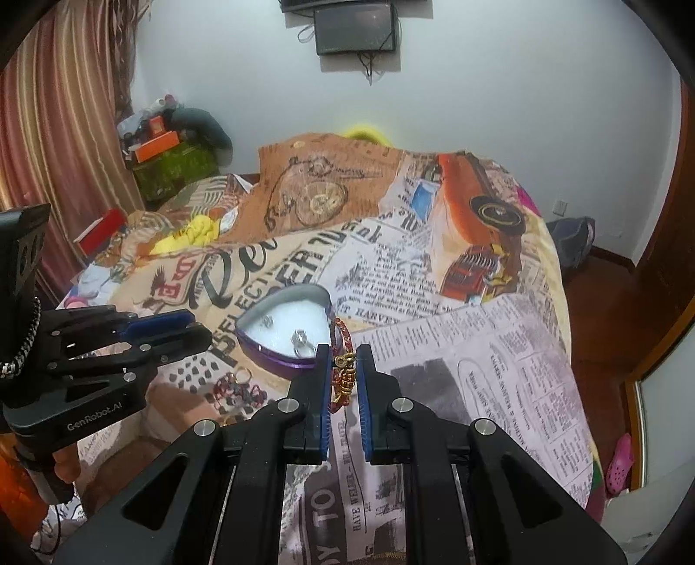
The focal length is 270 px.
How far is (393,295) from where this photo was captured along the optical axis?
12.01 inches

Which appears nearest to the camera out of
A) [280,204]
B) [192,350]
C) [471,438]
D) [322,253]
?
[471,438]

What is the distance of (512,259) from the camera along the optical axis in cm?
44.0

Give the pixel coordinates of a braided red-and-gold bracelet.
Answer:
(343, 374)

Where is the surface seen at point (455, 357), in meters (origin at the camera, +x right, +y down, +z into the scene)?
(0.111, 0.066, 0.233)

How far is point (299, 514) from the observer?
0.403 feet

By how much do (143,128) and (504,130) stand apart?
2.033 m

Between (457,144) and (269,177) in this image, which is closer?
(269,177)

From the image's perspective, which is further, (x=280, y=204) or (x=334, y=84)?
(x=334, y=84)

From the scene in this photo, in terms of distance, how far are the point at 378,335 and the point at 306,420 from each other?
7.74 inches

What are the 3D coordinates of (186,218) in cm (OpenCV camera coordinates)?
(-60.5, -27.5, 92.3)

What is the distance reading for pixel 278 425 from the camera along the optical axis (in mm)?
69

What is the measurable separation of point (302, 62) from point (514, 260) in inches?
55.26

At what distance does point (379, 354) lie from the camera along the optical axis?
9.67 inches

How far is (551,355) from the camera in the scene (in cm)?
21.7

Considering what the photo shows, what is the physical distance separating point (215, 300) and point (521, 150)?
152.5cm

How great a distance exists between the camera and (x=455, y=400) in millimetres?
197

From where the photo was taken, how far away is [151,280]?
36.8 centimetres
